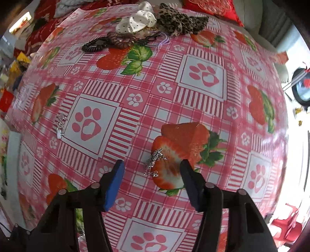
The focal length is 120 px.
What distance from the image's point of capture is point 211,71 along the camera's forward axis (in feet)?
0.494

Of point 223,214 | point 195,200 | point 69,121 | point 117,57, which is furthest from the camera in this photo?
point 117,57

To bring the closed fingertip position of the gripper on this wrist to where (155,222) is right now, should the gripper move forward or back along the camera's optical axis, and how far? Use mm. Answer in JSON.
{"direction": "back", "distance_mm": 20}

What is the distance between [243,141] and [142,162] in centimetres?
13.5

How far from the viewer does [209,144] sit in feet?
0.419

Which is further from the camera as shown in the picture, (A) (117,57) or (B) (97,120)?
(A) (117,57)

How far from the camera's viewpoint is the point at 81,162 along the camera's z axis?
127 mm

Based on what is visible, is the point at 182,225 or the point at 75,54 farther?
the point at 75,54

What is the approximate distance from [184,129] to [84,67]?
7.46 inches

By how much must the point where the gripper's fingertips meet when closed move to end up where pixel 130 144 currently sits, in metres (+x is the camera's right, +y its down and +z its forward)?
(-0.025, -0.023, 0.001)

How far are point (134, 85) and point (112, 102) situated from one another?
0.120ft

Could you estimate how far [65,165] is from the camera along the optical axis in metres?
0.125

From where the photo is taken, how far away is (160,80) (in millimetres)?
148

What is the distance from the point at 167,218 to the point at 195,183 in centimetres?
7.2

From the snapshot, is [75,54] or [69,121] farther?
[75,54]

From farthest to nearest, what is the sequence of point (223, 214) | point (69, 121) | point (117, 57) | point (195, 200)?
point (117, 57) > point (69, 121) > point (223, 214) > point (195, 200)

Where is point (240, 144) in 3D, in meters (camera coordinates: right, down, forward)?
(0.118, 0.017, 0.125)

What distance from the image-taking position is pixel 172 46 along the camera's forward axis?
16.5 centimetres

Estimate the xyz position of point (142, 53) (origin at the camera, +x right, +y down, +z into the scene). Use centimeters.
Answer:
(-1.5, -12.6, 16.0)

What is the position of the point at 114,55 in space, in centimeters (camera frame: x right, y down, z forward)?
(-6.1, -12.6, 16.1)

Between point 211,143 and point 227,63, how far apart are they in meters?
0.155

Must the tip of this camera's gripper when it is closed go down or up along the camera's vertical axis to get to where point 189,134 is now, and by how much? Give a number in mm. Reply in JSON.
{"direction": "up", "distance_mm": 34}

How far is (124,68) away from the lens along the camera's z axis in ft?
0.505

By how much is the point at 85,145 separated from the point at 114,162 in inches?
1.71

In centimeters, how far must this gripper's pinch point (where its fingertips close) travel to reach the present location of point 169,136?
3.7

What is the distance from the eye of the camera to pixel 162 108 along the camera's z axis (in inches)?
5.48

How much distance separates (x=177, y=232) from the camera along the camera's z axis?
0.105 metres
